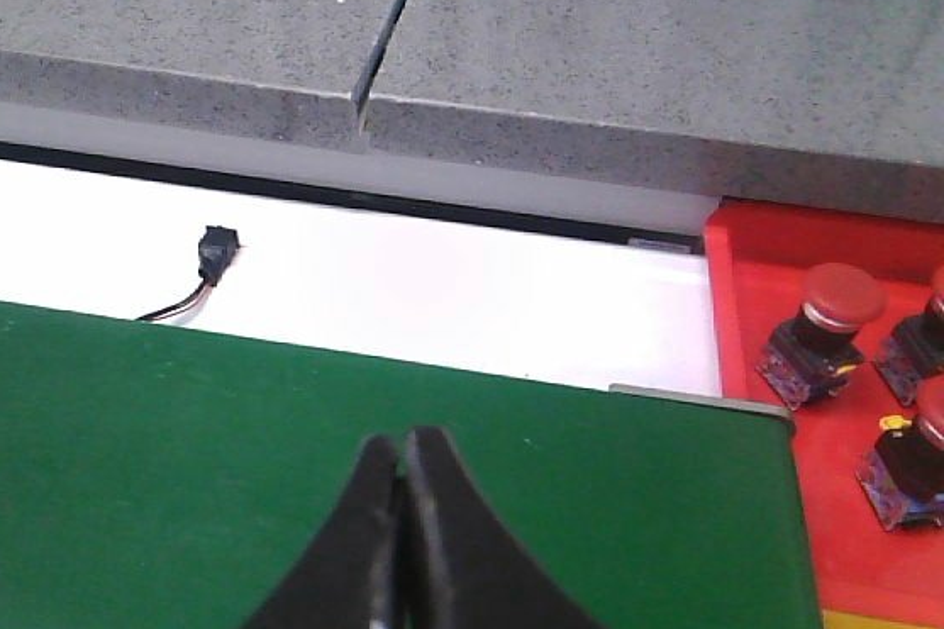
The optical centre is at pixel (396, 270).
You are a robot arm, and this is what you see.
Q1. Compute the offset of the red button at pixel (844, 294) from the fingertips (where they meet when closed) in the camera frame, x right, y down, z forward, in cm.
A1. (21.0, -2.1, 28.3)

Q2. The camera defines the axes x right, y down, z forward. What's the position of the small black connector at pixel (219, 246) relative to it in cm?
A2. (-10.9, -1.5, 51.2)

